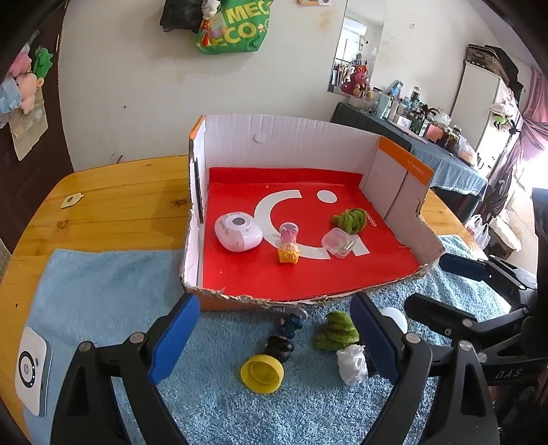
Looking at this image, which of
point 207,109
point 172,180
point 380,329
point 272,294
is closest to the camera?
point 380,329

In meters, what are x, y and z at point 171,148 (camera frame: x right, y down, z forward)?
(-0.637, -0.548, 1.107)

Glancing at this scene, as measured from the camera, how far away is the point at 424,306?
0.103 meters

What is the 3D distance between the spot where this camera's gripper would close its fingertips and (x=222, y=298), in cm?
3.7

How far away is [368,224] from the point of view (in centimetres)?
28.0

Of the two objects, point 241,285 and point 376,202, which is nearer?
point 241,285

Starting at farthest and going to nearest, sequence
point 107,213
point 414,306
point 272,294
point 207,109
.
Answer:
point 207,109, point 107,213, point 272,294, point 414,306

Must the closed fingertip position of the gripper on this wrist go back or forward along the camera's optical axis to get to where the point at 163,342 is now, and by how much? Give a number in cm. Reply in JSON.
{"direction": "back", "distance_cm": 6.3}

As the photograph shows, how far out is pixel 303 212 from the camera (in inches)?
11.11

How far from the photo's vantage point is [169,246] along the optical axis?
0.218 metres

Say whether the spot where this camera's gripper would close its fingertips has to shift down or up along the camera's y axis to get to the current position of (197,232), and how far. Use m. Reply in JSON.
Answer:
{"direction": "up", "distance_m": 0.039}

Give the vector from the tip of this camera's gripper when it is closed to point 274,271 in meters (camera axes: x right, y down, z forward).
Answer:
(0.000, -0.001, 0.074)

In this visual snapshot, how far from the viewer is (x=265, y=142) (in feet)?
0.905

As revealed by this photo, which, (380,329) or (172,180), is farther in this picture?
(172,180)

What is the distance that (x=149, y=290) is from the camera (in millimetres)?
171

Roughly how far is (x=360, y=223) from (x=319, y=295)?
116 millimetres

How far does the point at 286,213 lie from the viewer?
0.901 feet

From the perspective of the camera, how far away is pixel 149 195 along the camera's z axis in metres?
0.279

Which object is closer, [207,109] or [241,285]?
[241,285]

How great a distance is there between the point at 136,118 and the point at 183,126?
312mm

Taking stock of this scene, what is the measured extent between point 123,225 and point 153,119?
3.613ft

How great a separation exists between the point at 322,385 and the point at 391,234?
221mm

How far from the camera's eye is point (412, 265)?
8.76 inches

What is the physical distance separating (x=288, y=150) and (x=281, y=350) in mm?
261

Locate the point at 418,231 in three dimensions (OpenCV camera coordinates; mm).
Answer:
(193, -8, 235)

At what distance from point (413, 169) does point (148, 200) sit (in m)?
0.380

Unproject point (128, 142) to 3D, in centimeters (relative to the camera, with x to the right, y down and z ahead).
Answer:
(-90.6, -58.9, 98.1)
